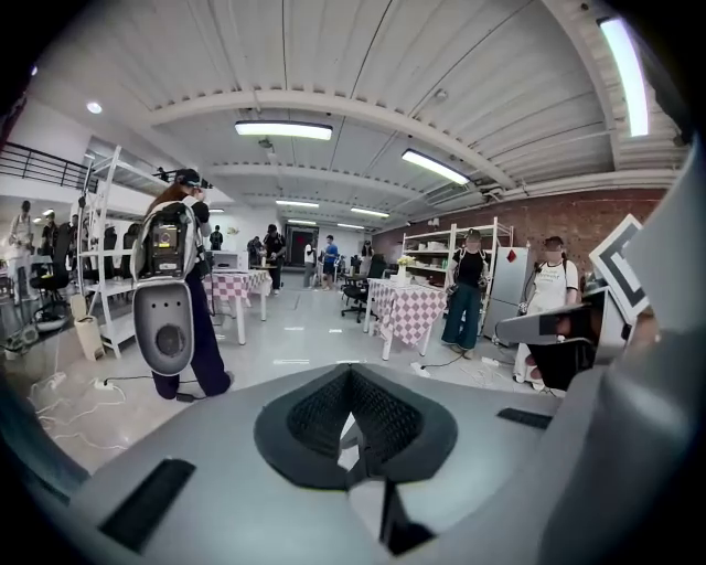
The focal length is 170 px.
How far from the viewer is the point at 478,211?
2.860m

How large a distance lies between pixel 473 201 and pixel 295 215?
4.998 m

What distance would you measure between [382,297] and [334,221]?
4.206 m

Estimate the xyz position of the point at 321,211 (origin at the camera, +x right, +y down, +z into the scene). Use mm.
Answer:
(-799, -2405, 5119)

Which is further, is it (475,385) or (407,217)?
(407,217)

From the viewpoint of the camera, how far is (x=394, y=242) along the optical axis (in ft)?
17.778

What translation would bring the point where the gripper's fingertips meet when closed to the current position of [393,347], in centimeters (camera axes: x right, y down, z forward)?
(57.3, 71.3, 182.6)

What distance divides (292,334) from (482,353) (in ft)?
8.241

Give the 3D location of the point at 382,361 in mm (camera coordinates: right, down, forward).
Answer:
(379, 804, 1634)

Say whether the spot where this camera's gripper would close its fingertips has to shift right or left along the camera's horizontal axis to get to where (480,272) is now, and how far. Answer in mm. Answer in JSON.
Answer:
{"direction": "right", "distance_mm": 1662}

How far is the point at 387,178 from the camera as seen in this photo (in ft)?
10.567

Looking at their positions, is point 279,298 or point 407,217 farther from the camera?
point 407,217

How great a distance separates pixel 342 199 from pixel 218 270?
4111mm

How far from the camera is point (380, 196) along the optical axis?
4207 mm

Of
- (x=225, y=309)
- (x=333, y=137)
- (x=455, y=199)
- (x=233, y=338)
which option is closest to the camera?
(x=233, y=338)

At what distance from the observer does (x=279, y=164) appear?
2892mm

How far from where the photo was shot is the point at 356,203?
495.0cm

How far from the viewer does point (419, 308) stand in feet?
5.193

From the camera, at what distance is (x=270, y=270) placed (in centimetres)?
358.7

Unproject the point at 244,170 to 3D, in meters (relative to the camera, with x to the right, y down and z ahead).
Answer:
(-2.138, -2.416, 2.768)

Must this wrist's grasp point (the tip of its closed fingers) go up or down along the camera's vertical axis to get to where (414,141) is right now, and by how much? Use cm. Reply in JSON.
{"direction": "up", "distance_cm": 217.2}

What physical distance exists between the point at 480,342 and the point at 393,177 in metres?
3.536

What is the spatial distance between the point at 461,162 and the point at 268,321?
401.4 cm

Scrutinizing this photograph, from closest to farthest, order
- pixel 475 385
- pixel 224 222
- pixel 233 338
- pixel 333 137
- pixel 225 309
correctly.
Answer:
pixel 475 385
pixel 233 338
pixel 333 137
pixel 225 309
pixel 224 222

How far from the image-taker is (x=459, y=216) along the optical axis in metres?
3.359

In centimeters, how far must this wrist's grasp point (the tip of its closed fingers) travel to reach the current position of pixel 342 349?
183.7
